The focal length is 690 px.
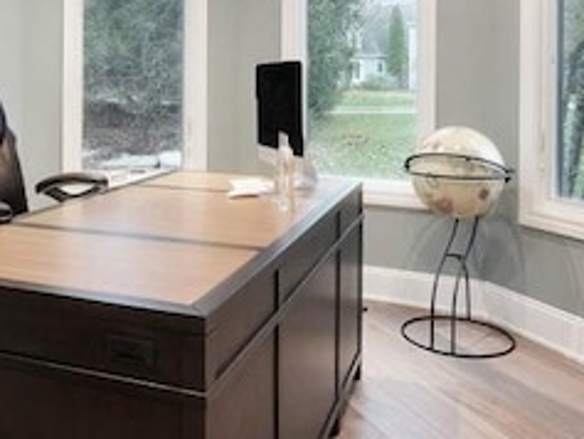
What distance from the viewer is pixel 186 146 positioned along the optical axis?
4137 millimetres

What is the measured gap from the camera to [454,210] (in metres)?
3.31

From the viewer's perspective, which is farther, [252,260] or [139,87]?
[139,87]

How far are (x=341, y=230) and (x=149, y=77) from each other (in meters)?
2.07

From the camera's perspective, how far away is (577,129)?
11.1ft

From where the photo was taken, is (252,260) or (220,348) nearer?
(220,348)

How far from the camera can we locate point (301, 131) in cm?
238

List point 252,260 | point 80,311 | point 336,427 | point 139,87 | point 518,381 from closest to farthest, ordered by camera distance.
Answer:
point 80,311 < point 252,260 < point 336,427 < point 518,381 < point 139,87

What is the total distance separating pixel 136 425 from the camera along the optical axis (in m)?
1.28

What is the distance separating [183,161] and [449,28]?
1.70 metres

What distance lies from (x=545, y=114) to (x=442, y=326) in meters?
1.16

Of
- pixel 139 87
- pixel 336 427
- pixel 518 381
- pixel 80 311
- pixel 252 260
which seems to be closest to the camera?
pixel 80 311

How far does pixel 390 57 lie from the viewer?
3.92 m

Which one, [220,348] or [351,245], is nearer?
[220,348]

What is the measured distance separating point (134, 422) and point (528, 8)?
2.88 metres

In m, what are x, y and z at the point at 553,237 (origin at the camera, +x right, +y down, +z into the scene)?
(1.17, 0.05, 3.46)

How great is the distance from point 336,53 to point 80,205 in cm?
231

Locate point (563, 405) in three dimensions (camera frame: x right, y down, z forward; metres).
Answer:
(0.98, 0.66, 2.93)

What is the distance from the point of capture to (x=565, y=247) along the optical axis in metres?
3.40

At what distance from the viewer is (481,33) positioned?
3.65m

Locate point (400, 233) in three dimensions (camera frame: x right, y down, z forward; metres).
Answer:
(0.57, 0.04, 4.01)

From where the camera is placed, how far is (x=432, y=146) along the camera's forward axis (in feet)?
11.0

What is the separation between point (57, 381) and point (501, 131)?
2.89 metres
